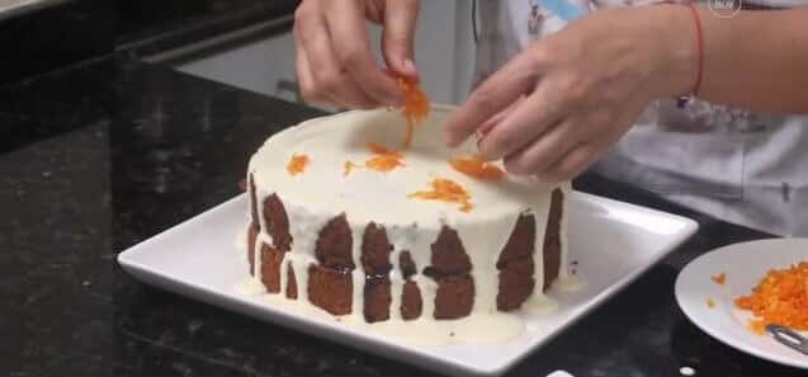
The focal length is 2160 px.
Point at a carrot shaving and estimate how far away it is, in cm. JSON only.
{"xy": [412, 107], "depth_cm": 158.4}
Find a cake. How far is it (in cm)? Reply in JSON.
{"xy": [397, 222], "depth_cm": 147.8}
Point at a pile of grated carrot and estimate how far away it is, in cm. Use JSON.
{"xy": [445, 193], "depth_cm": 150.5}
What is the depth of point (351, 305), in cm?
150.5
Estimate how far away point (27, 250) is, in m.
1.624
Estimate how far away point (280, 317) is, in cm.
147.7
